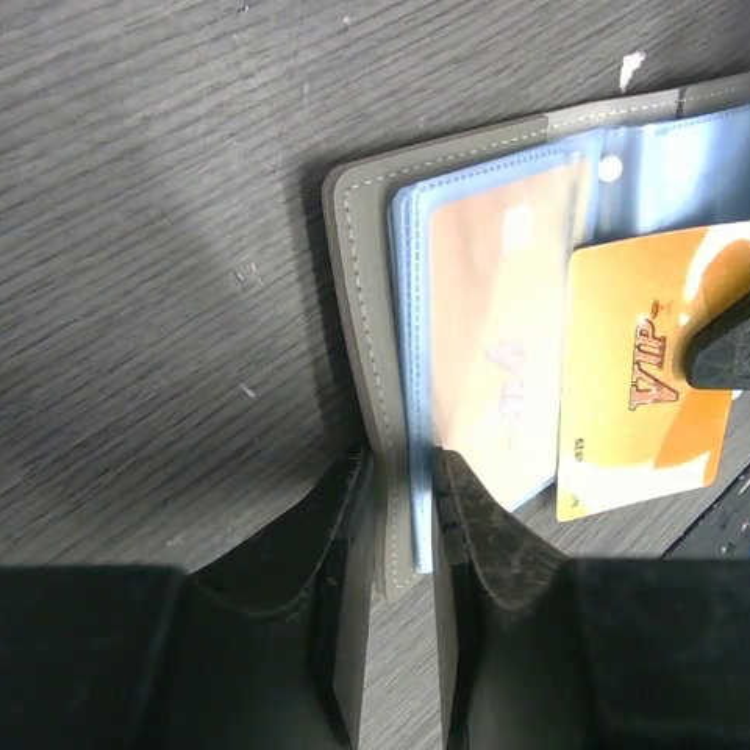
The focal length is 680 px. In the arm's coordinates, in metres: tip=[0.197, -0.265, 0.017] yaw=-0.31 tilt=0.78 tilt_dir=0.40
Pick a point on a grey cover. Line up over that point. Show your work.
Grey cover: pixel (349, 313)
Where the gripper would land: (396, 459)
Offset right in the image ~ -0.012 m
Offset up in the image ~ 0.036 m
Image right, in the arm's axes = (cos(yaw), sin(yaw)) = (cos(-0.31), sin(-0.31)) = (0.952, -0.305)
Image up, in the arm's axes = (-sin(yaw), cos(yaw)) = (0.305, 0.952)
Move = offset right * image right + offset up * image up = -0.012 * (0.952, -0.305) + 0.036 * (0.305, 0.952) = (0.000, 0.038) m
Goal = tip + move = (0.197, -0.265) + (0.000, 0.038) = (0.197, -0.227) m
Distance to move = sqrt(0.000**2 + 0.038**2) = 0.038 m
Lined up already (within 0.02 m)? 0.038 >= 0.02, so no
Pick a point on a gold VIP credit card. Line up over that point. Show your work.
Gold VIP credit card: pixel (647, 375)
Where the gripper would land: (396, 459)
Offset right in the image ~ 0.079 m
Offset up in the image ~ 0.003 m
Image right, in the arm's axes = (cos(yaw), sin(yaw)) = (cos(-0.31), sin(-0.31)) = (0.952, -0.305)
Image up, in the arm's axes = (-sin(yaw), cos(yaw)) = (0.305, 0.952)
Move = offset right * image right + offset up * image up = 0.079 * (0.952, -0.305) + 0.003 * (0.305, 0.952) = (0.076, -0.021) m
Goal = tip + move = (0.197, -0.265) + (0.076, -0.021) = (0.273, -0.286) m
Distance to move = sqrt(0.076**2 + (-0.021)**2) = 0.079 m
Lined up already (within 0.02 m)? 0.079 >= 0.02, so no
